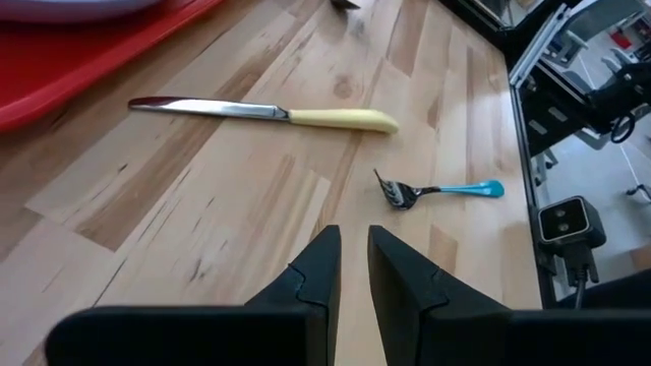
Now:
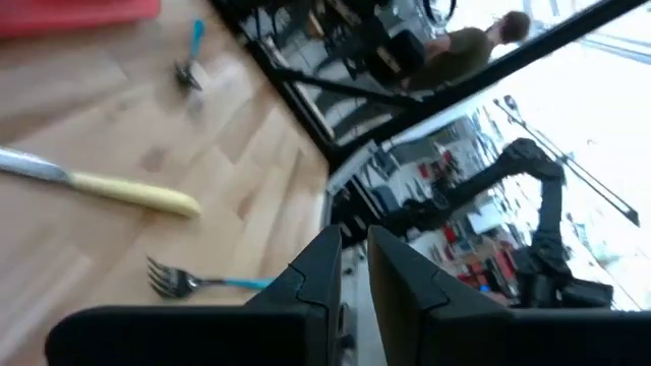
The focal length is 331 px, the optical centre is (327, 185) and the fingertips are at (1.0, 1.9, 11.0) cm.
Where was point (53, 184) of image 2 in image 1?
[278, 123]
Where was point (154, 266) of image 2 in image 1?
[380, 180]
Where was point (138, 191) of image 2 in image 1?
[342, 116]
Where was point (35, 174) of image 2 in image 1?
[261, 116]
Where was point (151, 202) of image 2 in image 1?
[355, 125]
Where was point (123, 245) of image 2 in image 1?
[345, 165]
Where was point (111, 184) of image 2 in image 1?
[319, 114]
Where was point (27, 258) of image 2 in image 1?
[285, 184]
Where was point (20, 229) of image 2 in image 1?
[272, 162]
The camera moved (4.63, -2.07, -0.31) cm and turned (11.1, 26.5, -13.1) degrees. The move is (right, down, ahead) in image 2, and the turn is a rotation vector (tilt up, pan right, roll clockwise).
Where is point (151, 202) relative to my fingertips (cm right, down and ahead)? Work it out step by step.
Same point in image 1: (355, 125)
Lens distortion: small
Corrected for the turn = (355, 125) rotated by (-11.1, -26.5, 13.1) degrees = (204, 179)
Parallax in x = 204 − 151 = 53 px
Pixels from centre = 204 − 327 = -123 px
Depth = (focal length × move right − pixels from centre × move ahead) ÷ parallax = (331 × 4.63 − (-123) × (-0.31)) ÷ 53 = (1532.53 − 38.13) ÷ 53 = 1494.4 ÷ 53 = 28.2 cm
Right of the camera ≈ -15.2 cm
Down from the camera ≈ 1.5 cm
From the fingertips = (right, down, depth) − fingertips = (-15.2, 1.5, 28.2) − (1.0, 1.9, 11.0) = (-16.2, -0.4, 17.2) cm
Between the fingers? no
